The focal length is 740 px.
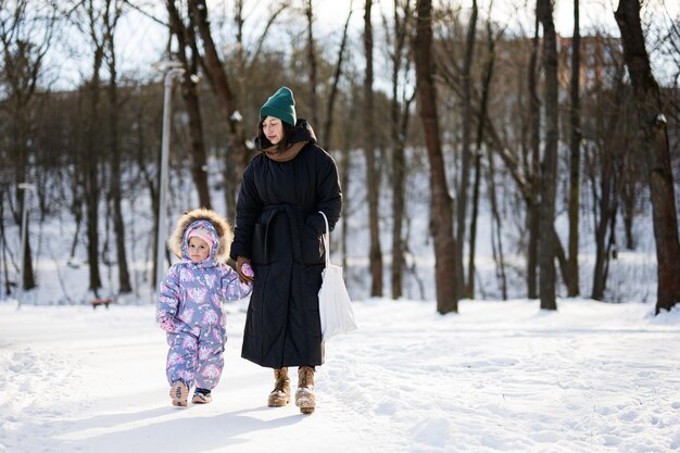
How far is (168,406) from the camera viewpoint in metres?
5.62

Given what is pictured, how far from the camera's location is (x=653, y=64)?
51.4 feet

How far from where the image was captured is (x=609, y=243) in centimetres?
2584

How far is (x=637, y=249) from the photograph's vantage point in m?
36.9

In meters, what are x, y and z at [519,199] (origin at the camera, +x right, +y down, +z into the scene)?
(8.44, -1.27, 34.84)

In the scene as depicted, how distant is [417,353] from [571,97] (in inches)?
493

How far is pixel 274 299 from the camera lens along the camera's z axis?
18.0 ft

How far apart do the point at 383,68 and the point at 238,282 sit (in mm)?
24810

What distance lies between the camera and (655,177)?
12547mm

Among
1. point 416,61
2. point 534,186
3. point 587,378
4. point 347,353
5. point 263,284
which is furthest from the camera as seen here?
point 534,186

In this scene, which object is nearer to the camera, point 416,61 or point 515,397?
point 515,397

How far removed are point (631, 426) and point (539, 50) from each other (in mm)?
18521

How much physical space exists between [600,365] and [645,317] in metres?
6.28

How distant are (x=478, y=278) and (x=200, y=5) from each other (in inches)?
900

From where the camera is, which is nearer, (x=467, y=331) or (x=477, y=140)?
(x=467, y=331)

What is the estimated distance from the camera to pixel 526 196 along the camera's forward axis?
2045cm

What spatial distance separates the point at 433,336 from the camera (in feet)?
34.7

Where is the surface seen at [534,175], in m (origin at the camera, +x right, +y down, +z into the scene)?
(5.19, -1.36, 19.77)

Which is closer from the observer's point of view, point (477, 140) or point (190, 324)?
point (190, 324)

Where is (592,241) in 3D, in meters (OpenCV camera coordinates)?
(13.93, 0.84, 40.97)

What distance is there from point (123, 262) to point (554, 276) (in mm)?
17919

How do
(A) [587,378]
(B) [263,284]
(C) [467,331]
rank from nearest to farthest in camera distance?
(B) [263,284], (A) [587,378], (C) [467,331]

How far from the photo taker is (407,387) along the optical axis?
633 centimetres
